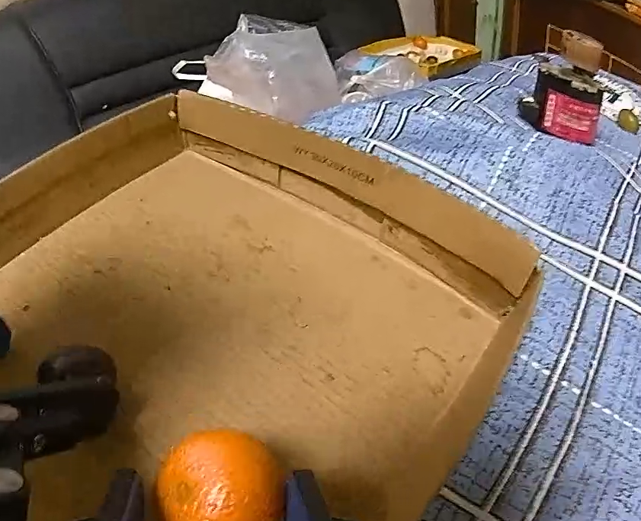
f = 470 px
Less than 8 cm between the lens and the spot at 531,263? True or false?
False.
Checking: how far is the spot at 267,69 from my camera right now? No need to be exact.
About 61 cm.
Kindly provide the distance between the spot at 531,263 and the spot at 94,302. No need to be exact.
About 17 cm.
